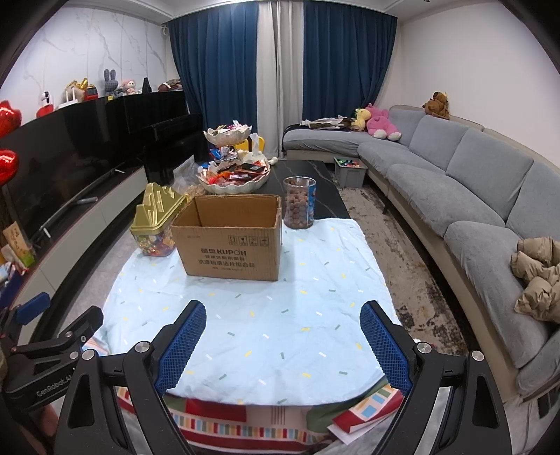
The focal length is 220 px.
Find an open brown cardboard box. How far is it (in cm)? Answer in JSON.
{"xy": [231, 242], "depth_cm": 43.0}
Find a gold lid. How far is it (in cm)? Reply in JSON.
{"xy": [158, 224], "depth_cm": 52.2}
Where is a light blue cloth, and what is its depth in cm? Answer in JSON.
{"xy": [265, 315], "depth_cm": 42.4}
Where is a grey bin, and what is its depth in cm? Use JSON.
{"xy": [350, 171], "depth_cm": 180.9}
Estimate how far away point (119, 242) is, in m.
1.320
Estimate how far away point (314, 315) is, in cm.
42.0
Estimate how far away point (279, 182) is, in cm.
98.3
